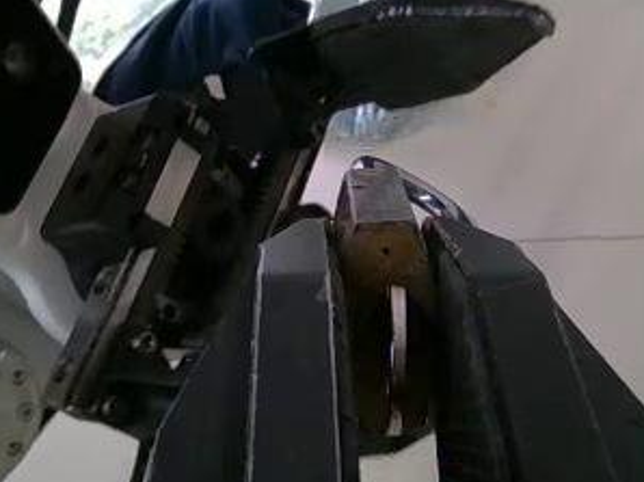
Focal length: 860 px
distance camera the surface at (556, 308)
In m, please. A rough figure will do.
About 0.08 metres.
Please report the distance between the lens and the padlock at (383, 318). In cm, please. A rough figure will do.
About 9 centimetres.
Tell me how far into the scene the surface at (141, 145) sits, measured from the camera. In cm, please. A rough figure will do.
About 17 centimetres.
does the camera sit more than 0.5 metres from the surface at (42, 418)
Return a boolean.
False
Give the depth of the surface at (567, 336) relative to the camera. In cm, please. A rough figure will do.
About 7 centimetres.
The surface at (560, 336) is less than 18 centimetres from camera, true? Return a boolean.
True
